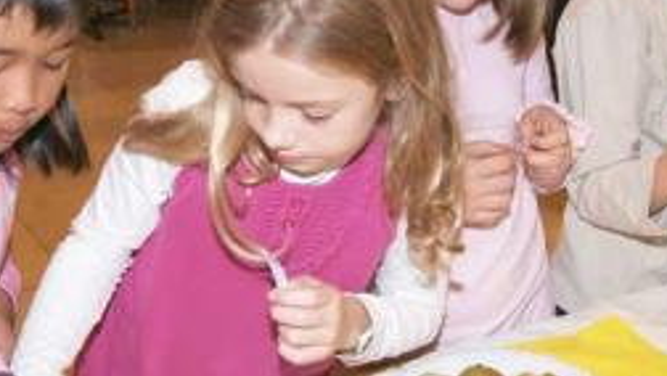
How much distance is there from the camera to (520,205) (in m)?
1.99

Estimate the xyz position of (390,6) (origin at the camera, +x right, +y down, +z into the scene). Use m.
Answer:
(0.07, -0.21, 1.48)

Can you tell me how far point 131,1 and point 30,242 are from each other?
126 inches

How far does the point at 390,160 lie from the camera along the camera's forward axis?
1.65 meters

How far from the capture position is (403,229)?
1.73 meters

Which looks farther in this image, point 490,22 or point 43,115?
point 490,22

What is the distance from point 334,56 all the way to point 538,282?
732 mm

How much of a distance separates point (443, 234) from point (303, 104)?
0.34 metres

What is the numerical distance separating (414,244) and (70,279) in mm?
454

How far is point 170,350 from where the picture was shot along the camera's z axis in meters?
1.74

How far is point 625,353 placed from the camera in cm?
173

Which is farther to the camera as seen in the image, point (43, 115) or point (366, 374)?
point (366, 374)

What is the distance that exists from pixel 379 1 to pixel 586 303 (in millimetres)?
907

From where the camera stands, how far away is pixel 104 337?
183 centimetres

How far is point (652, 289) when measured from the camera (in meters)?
1.91

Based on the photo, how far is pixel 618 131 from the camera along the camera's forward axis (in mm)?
1995

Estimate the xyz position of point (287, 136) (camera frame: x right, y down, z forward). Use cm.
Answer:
(-5, -6, 147)

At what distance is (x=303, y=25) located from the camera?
1.43 meters

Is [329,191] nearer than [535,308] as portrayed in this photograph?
Yes

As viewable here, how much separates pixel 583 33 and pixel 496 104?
7.8 inches

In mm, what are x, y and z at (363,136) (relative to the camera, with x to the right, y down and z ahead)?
(37, -61, 1541)
